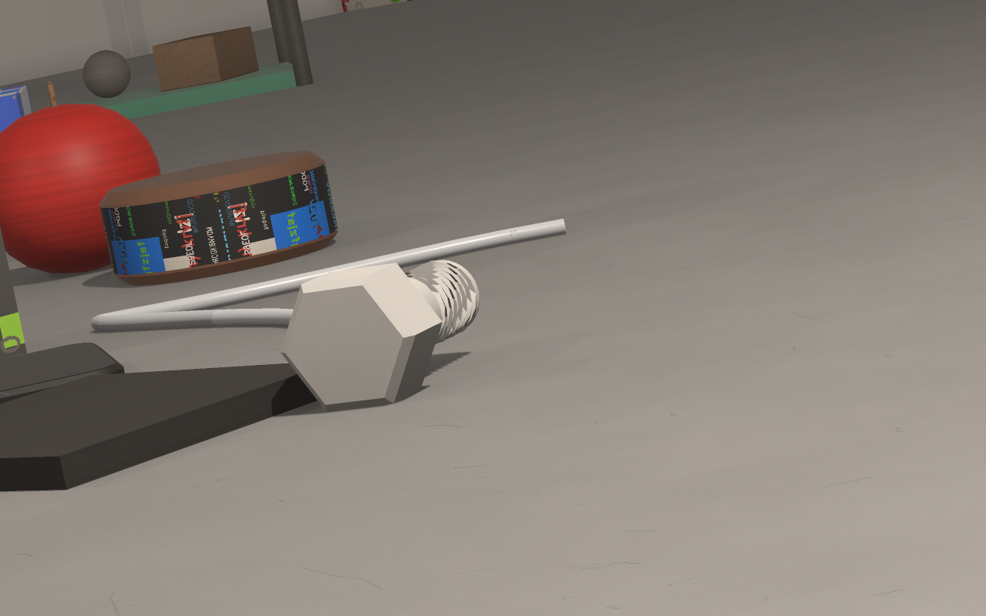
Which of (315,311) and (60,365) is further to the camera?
(60,365)

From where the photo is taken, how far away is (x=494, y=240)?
3.240 ft

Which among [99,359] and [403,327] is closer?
[403,327]

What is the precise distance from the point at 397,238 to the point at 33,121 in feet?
0.564

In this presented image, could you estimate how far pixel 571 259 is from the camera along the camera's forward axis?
3.010 feet

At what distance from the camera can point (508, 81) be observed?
1.970 meters

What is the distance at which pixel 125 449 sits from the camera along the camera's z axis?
2.223 ft

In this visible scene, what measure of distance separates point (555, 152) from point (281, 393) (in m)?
0.620

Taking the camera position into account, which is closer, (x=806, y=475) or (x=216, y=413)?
(x=806, y=475)

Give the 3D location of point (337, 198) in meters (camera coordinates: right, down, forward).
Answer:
(-0.069, -0.048, 1.303)

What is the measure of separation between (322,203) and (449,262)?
34.4 cm

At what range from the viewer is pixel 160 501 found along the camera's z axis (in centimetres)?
62.6

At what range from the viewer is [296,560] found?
539 millimetres

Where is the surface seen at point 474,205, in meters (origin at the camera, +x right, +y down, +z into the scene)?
(-0.007, -0.040, 1.148)

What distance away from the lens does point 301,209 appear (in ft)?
3.535

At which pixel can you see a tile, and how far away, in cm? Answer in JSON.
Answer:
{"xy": [133, 420], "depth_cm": 69.7}

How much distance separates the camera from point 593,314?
0.785 metres
